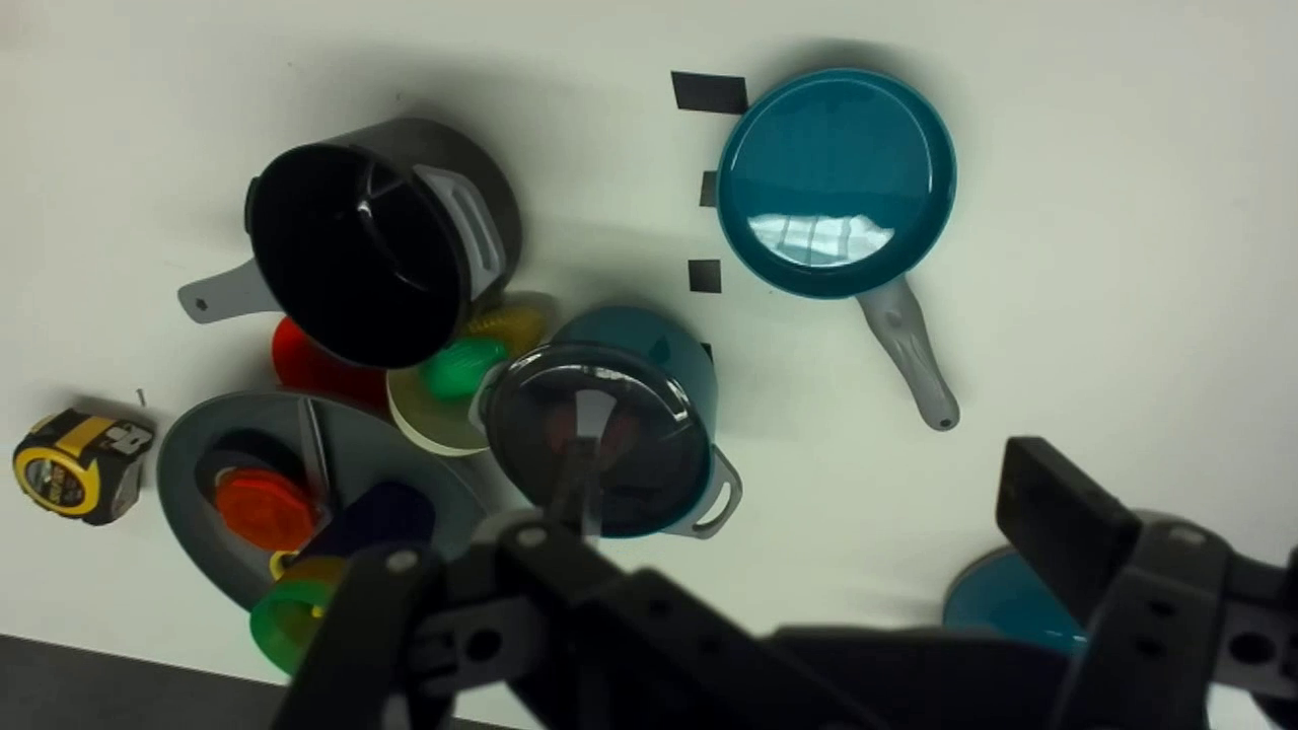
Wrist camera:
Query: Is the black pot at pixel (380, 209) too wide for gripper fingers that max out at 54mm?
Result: Yes.
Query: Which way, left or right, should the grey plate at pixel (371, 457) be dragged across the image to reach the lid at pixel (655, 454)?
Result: Right.
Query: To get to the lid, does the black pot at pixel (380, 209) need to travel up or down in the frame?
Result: Down.
